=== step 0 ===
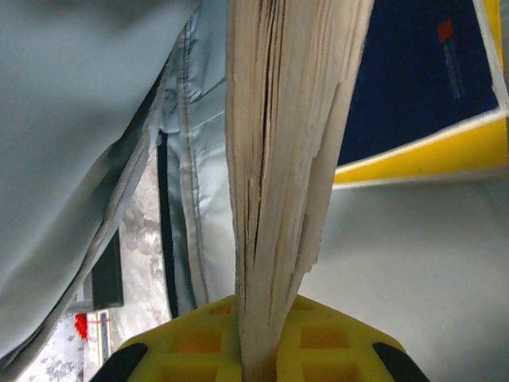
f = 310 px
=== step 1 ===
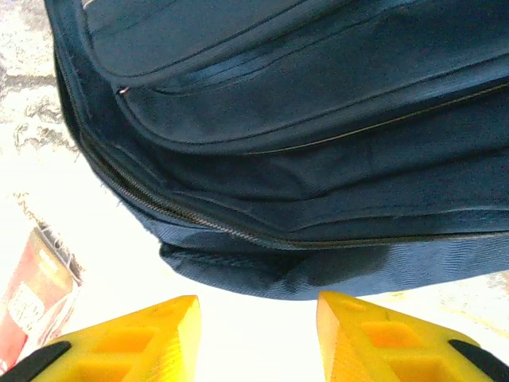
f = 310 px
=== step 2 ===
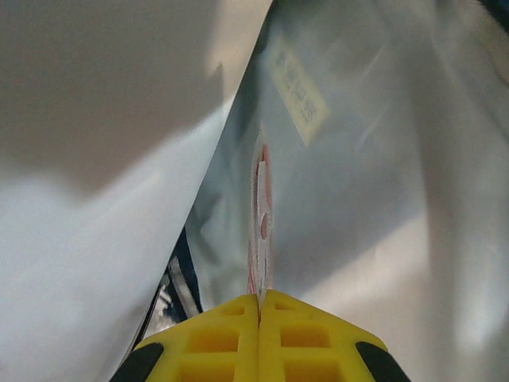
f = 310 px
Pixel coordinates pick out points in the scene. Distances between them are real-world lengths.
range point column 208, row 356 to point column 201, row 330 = 1.2 cm
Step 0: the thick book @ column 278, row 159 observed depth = 5.6 cm
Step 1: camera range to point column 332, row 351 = 7.8 cm
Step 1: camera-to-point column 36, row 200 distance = 27.8 cm
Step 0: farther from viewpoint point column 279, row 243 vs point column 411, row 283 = point column 411, row 283
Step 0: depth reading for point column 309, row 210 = 6.2 cm
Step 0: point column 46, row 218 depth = 12.9 cm
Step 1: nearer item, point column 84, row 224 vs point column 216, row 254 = point column 216, row 254
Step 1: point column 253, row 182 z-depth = 12.4 cm
